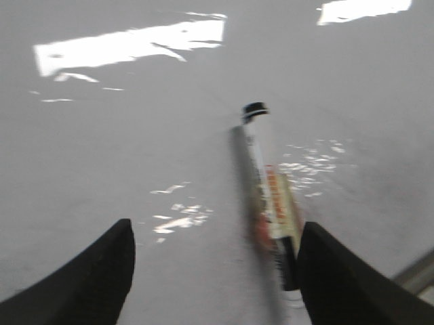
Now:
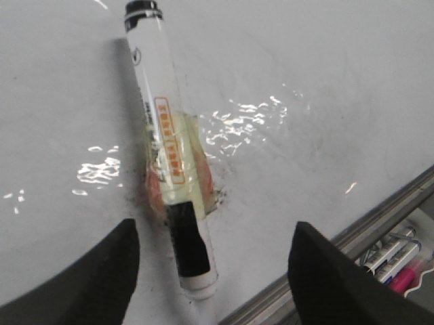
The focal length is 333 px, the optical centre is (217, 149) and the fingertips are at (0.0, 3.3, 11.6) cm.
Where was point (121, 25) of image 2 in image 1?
[238, 118]
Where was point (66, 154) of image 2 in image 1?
[205, 207]
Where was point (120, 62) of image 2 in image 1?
[237, 143]
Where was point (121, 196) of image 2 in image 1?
[239, 234]
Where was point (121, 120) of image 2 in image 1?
[238, 181]
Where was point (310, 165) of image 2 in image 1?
[380, 207]
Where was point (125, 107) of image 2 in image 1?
[240, 172]
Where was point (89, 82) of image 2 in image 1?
[219, 158]
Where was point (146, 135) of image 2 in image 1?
[256, 191]
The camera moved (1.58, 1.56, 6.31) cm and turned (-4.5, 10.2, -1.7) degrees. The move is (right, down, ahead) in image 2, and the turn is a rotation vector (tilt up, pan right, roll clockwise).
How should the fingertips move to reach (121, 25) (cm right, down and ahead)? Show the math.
Match in image 1: (238, 118)
Lens distortion: small
Without the rotation = (238, 118) rotated by (4.5, -10.2, 1.7) degrees = (180, 91)
Parallax in y = 91 - 25 = 66 px
Pixels from centre = 91 - 149 = -58 px
Depth = (focal length × move down - pixels from centre × move ahead) / parallax = (333 × 1.56 - (-58) × 6.31) / 66 = (519.48 - (-365.98)) / 66 = 885.46 / 66 = 13.4 cm
Right of the camera = (x - centre x) × depth / focal length = (121 - 217) × 13.4 / 333 = -3.9 cm
Down from the camera = (y - centre y) × depth / focal length = (25 - 149) × 13.4 / 333 = -5.0 cm
From the fingertips = (right, down, depth) - fingertips = (-3.9, -5.0, 13.4) - (0.0, 3.3, 11.6) = (-3.9, -8.3, 1.8) cm
Between the fingers? no
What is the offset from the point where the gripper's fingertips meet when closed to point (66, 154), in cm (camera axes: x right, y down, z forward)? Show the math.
Match in image 1: (205, 207)
Lens distortion: small
Without the rotation = (205, 207) rotated by (4.5, -10.2, 1.7) degrees = (144, 180)
Parallax in x = 144 - 66 = 78 px
Pixels from centre = 144 - 217 = -73 px
Depth = (focal length × move right - pixels from centre × move ahead) / parallax = (333 × 1.58 - (-73) × 6.31) / 78 = (526.14 - (-460.63)) / 78 = 986.77 / 78 = 12.7 cm
Right of the camera = (x - centre x) × depth / focal length = (66 - 217) × 12.7 / 333 = -5.8 cm
Down from the camera = (y - centre y) × depth / focal length = (154 - 149) × 12.7 / 333 = 0.2 cm
From the fingertips = (right, down, depth) - fingertips = (-5.8, 0.2, 12.7) - (0.0, 3.3, 11.6) = (-5.8, -3.1, 1.1) cm
Between the fingers? no
